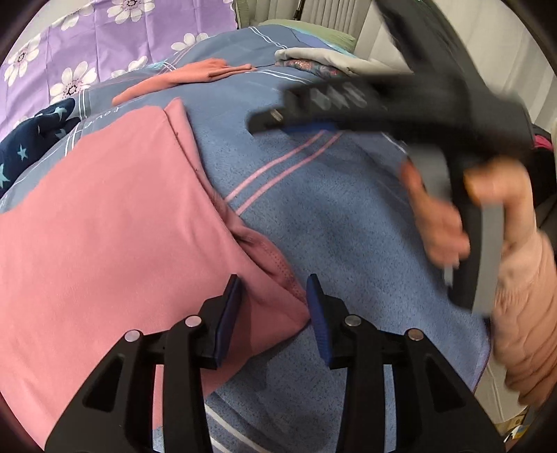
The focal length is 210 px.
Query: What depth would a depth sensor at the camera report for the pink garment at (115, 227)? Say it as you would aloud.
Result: Eleven centimetres
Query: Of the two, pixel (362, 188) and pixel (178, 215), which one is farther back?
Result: Pixel (362, 188)
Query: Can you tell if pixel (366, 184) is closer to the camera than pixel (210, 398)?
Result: No
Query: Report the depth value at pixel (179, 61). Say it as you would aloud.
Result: Forty-seven centimetres
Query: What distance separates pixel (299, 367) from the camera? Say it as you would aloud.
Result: Ten centimetres
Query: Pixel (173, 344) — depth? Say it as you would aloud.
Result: Six centimetres
